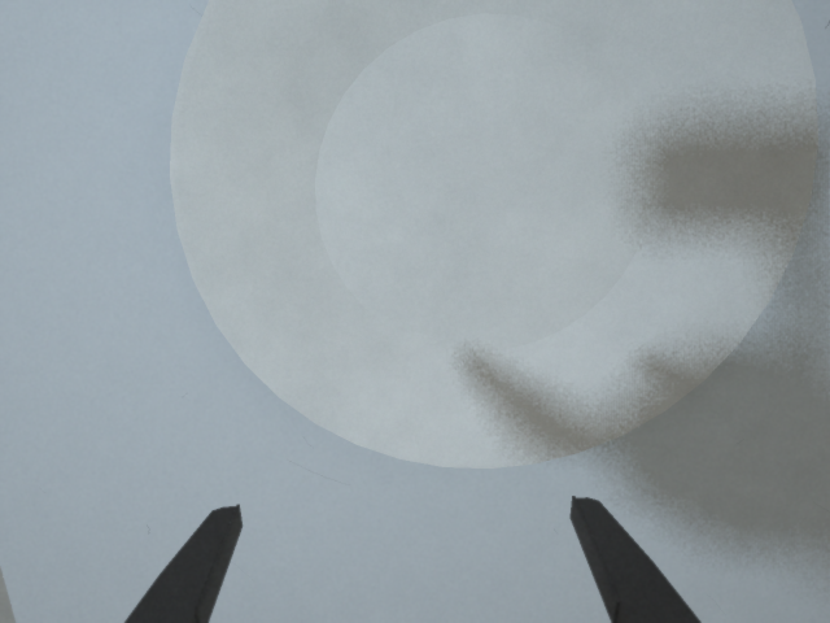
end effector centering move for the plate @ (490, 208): 3.9 cm to the right and 3.1 cm up
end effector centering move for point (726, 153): 13.1 cm to the right and 5.6 cm up
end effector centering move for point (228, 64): 6.5 cm to the left and 8.9 cm up
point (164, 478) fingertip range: 25.0 cm
